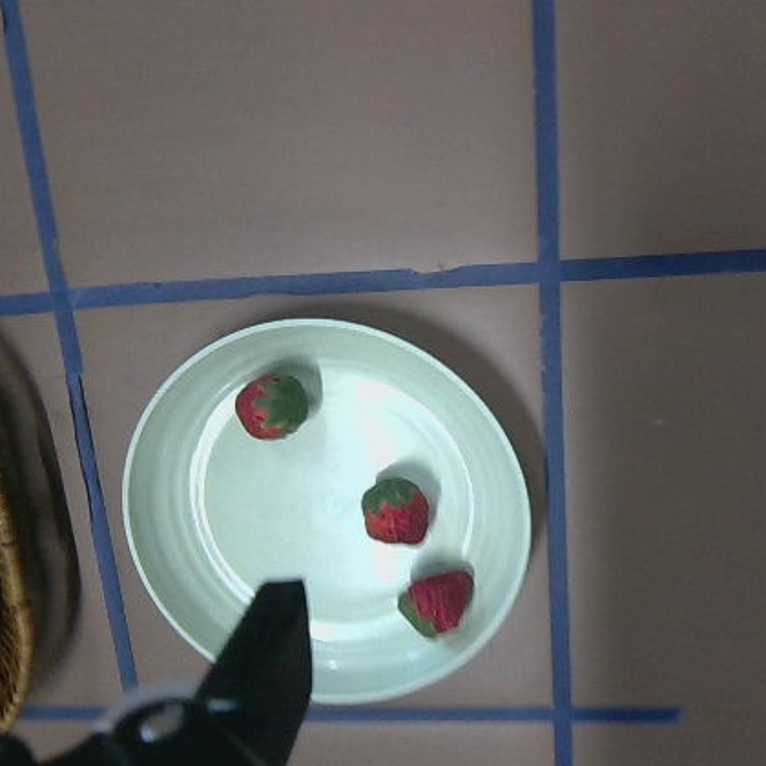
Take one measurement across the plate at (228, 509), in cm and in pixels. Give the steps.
True size: about 19.4 cm
Edges: (134, 432), (520, 582)
Apparent size = sqrt((520 - 134)^2 + (582 - 432)^2) = 414 px
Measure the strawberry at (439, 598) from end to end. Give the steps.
True size: about 3.5 cm
Edges: (414, 625), (466, 572)
Apparent size = sqrt((466 - 414)^2 + (625 - 572)^2) = 74 px
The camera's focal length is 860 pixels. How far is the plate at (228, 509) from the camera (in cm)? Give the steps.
Distance from the camera = focal length * true size / apparent size = 860 * 19.4 / 414 = 40.3 cm
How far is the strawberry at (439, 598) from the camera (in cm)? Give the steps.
Distance from the camera = focal length * true size / apparent size = 860 * 3.5 / 74 = 40.7 cm
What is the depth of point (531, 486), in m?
0.416
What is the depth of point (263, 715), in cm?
11.6
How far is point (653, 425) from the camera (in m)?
0.401
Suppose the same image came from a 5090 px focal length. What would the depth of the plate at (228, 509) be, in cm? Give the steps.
Distance from the camera = focal length * true size / apparent size = 5090 * 19.4 / 414 = 238.5 cm
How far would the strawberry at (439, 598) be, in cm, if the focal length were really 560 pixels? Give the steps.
Distance from the camera = focal length * true size / apparent size = 560 * 3.5 / 74 = 26.5 cm
